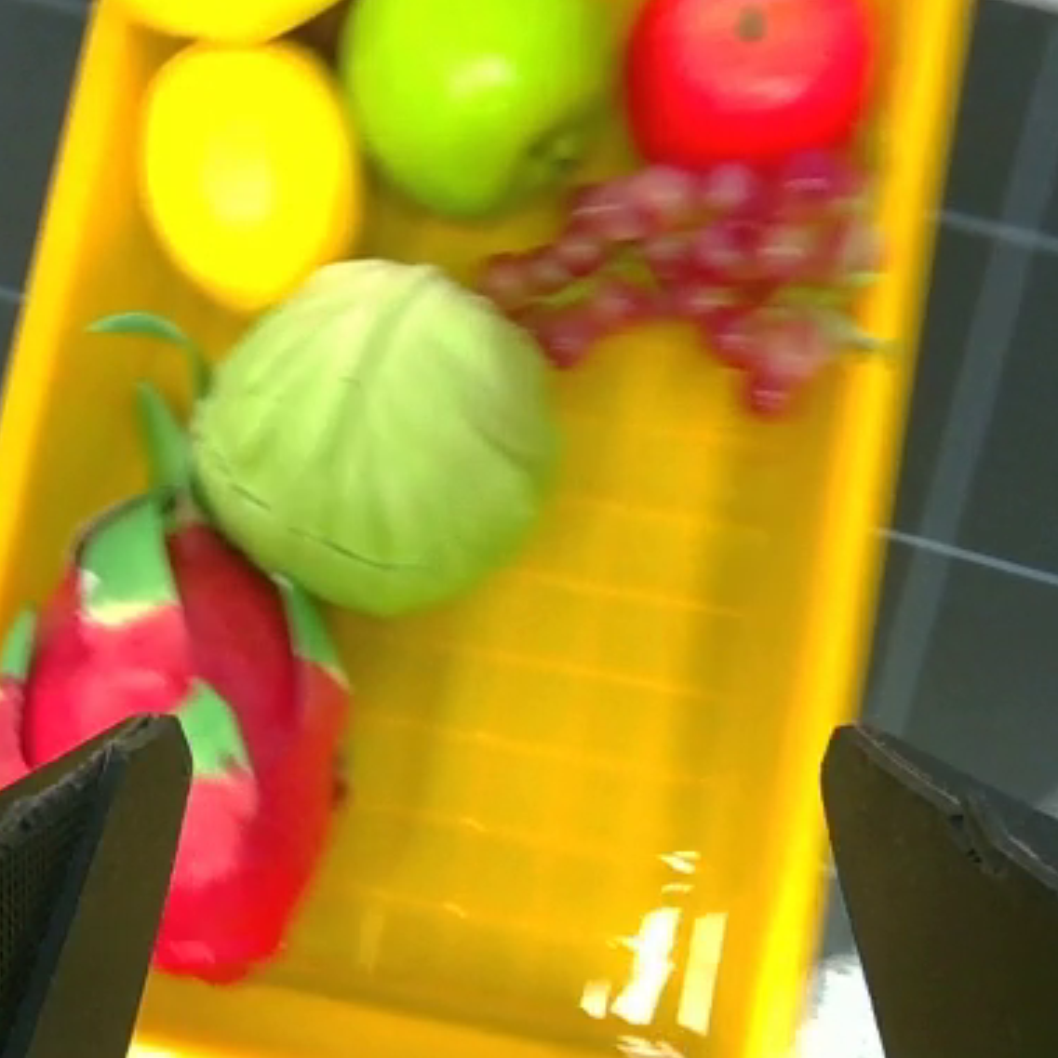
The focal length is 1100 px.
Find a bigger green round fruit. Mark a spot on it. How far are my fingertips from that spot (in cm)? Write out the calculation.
Where the fingertips would meet: pixel (505, 746), depth ≈ 14.9 cm
Bigger green round fruit: pixel (475, 40), depth ≈ 29.9 cm
Ahead = object depth − fingertip depth = 29.9 − 14.9 = 15.0 cm
Right of the fingertips ≈ -1.2 cm
Down from the fingertips ≈ -17.5 cm
Distance = √(ahead² + right² + down²) = √(15.0² + (-1.2)² + (-17.5)²) = 23.1 cm
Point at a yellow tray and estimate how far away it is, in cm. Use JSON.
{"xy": [556, 939], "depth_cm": 34.4}
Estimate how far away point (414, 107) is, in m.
0.31
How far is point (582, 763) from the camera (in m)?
0.35
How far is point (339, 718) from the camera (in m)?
0.31
